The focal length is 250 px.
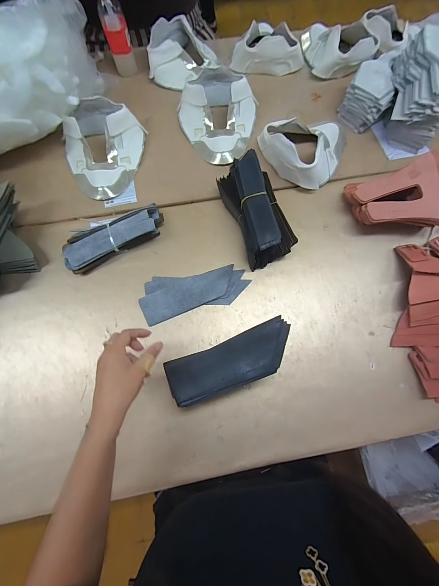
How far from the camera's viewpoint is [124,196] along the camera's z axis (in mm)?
565

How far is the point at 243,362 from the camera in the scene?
389 millimetres

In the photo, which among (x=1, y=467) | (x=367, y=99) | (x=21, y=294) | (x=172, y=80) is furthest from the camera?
(x=172, y=80)

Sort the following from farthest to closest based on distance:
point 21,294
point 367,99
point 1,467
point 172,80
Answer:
point 172,80 > point 367,99 > point 21,294 > point 1,467

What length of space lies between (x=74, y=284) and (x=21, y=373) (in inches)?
7.12

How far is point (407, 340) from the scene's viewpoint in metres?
0.470

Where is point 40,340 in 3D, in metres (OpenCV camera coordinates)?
(-0.333, 0.089, 0.472)

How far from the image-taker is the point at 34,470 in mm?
405

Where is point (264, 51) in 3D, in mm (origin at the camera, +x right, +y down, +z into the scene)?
(110, -593, 624)

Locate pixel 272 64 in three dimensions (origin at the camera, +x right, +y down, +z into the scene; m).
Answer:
(0.134, -0.576, 0.640)

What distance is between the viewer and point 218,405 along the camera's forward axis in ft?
1.446

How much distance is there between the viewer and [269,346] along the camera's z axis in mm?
396

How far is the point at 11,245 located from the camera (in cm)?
48.5

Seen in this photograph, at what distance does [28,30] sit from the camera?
44.0 cm

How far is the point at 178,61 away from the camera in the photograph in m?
0.630

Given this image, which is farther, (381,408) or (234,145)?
(234,145)

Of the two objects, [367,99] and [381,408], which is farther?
[367,99]

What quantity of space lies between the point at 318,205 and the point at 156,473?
0.607m

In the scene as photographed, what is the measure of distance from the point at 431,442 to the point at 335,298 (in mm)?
475

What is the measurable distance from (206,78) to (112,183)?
1.092ft

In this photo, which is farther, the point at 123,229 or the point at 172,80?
the point at 172,80

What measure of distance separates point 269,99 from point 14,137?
0.585 metres

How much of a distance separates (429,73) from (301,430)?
0.732m
